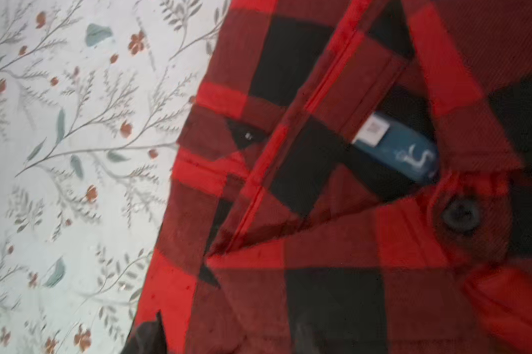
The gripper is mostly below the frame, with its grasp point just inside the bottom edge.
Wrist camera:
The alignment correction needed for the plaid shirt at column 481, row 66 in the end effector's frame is 93mm right and 59mm up.
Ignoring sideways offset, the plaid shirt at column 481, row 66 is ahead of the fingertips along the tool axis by 62mm.
